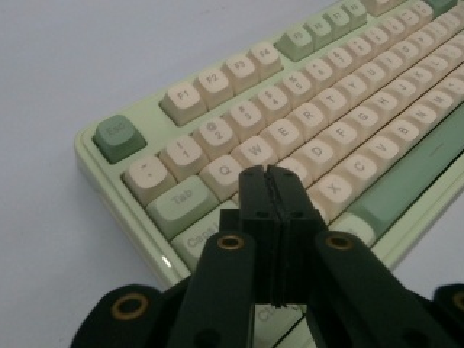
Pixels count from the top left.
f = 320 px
Q1. If a reach ended at the green space bar at [386, 199] instead of the green Esc key at [118, 138], which way must the arm go to fix it, right or left?
A1. left

Q2. Would swinging the camera left bring the green space bar at [386, 199] closer to the middle of the image?
A2. no

Q3. If a spotlight crossed the photo starting at the left edge, would it light the green Esc key at [118, 138] before or after lighting the centre?
A3. before

Q4. If the camera had to face the keyboard at [376, 100] squarely, which way would it rotate, left or right?
A4. right

